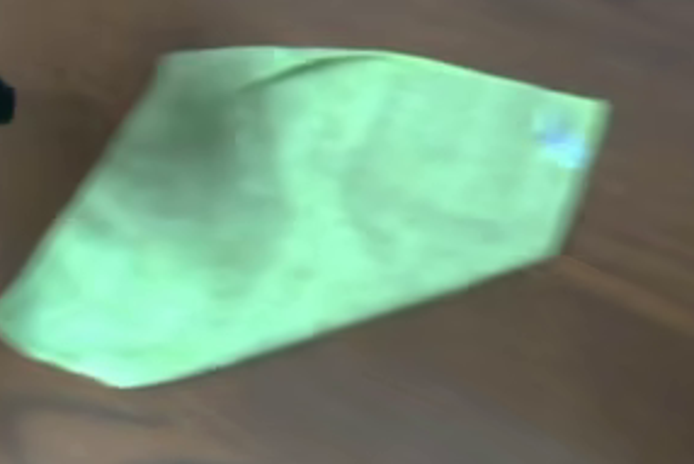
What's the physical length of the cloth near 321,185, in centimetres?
37.7
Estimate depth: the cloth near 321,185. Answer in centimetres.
52.0
